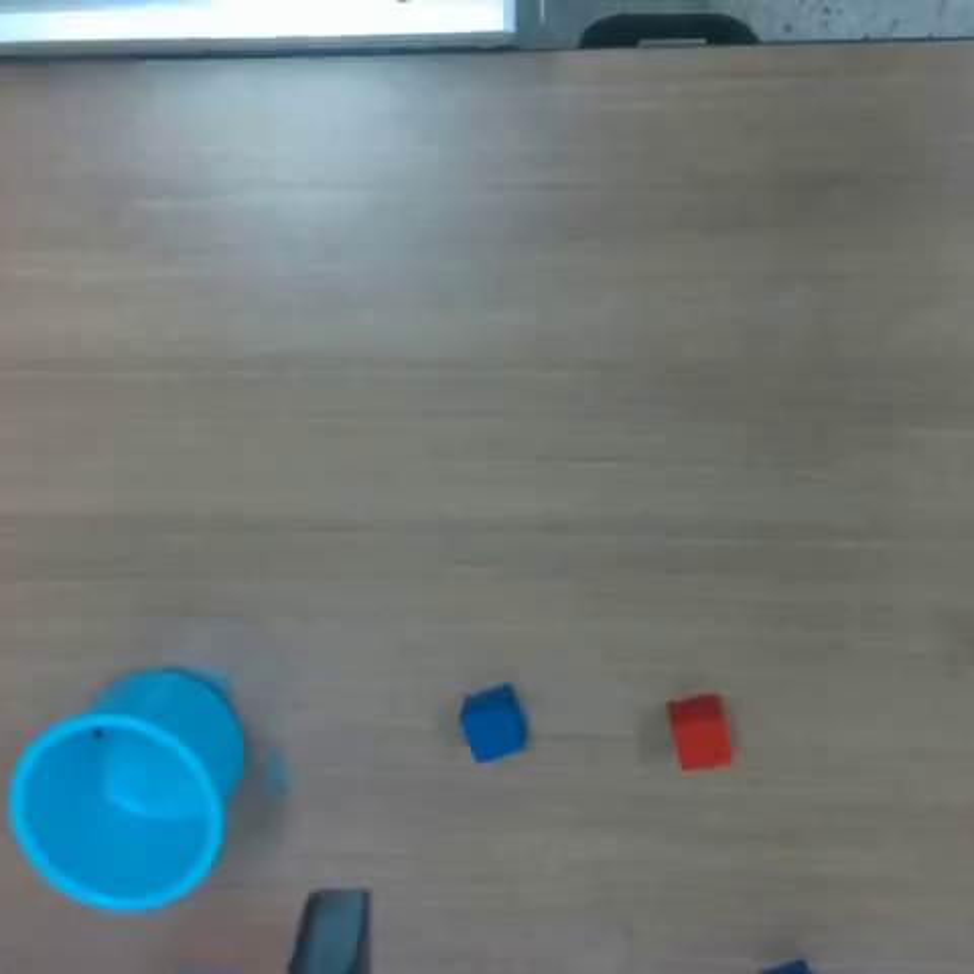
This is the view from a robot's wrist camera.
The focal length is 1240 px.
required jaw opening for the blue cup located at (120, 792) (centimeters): 9
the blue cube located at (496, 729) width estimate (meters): 0.03
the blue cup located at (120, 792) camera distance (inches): 25
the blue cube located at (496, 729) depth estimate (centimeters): 60
